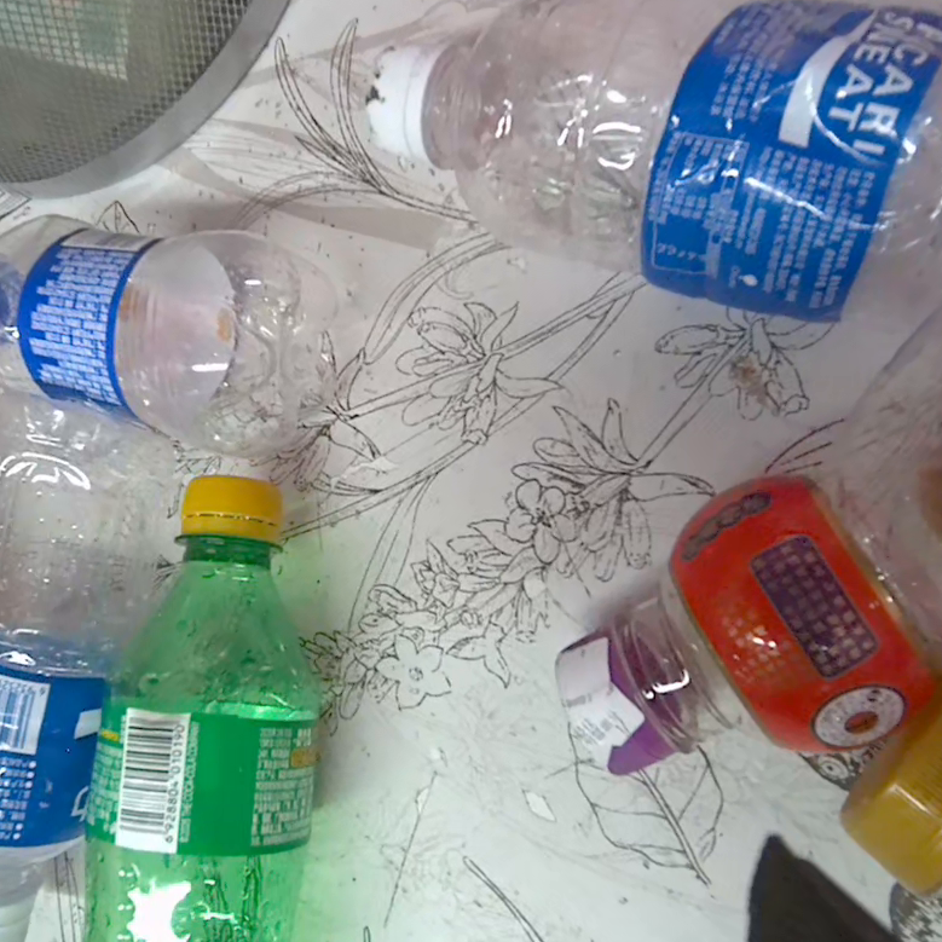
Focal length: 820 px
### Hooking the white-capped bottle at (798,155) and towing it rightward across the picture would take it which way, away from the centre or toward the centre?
away from the centre

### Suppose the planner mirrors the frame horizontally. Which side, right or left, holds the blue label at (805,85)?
left

